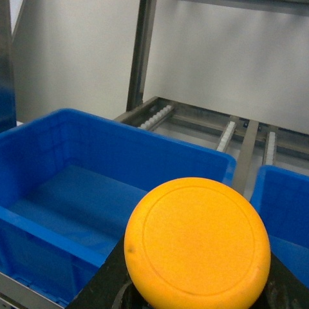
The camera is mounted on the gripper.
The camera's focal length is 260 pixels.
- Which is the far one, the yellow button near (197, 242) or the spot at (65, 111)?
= spot at (65, 111)
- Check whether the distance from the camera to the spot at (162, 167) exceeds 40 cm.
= yes
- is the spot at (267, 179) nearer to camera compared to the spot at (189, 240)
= no
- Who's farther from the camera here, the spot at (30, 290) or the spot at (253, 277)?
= spot at (30, 290)
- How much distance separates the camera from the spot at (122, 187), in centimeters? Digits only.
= 63.1
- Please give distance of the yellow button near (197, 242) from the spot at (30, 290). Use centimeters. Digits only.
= 41.9
